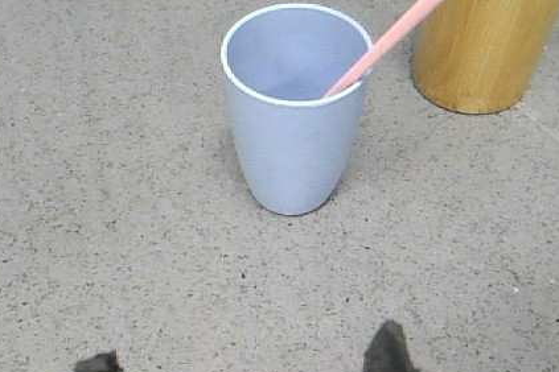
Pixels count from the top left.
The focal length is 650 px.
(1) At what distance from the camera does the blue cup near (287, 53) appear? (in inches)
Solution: 14.6 in, roughly.
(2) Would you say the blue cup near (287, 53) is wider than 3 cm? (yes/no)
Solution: Yes.
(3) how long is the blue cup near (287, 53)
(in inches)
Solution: 4.7 in end to end.
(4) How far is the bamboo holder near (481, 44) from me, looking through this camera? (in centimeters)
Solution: Depth: 40.6 cm.
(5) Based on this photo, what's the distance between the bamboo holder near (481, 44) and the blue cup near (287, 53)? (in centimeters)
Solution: I get 12.8 cm.
